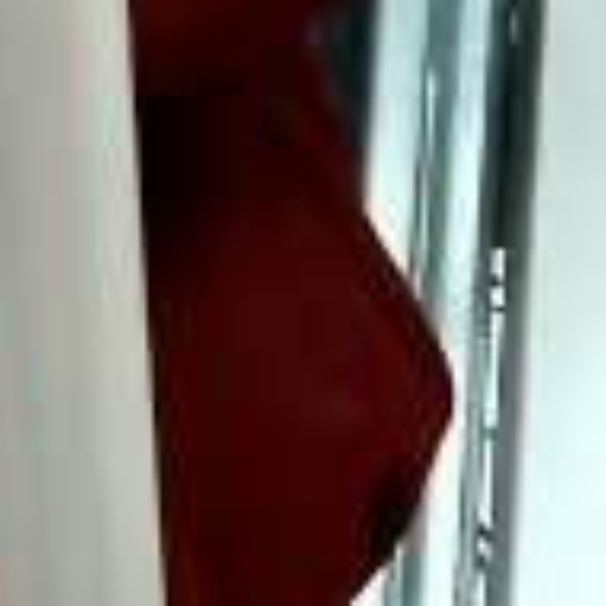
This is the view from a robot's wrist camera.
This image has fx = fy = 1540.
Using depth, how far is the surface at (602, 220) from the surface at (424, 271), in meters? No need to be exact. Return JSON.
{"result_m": 0.05}

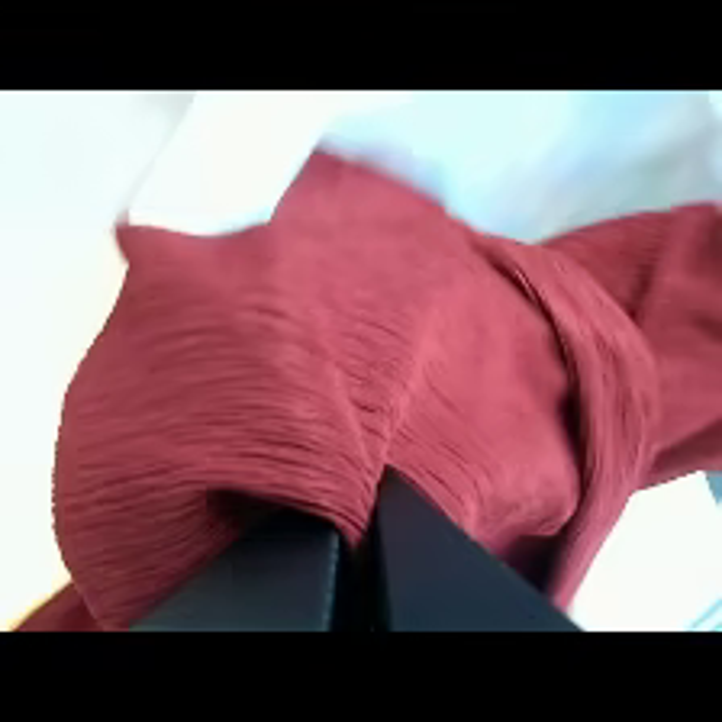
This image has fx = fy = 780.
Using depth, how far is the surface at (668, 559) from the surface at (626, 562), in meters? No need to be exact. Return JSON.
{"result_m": 0.05}

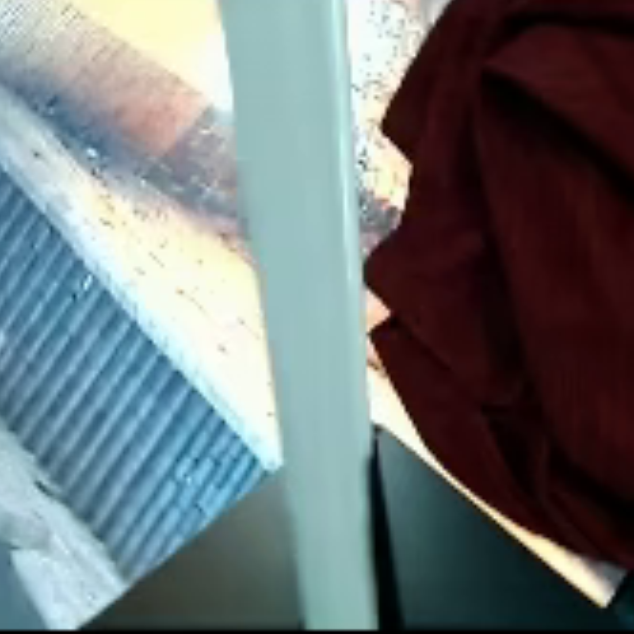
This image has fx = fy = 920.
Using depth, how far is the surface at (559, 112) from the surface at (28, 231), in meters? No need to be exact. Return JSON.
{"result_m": 0.25}

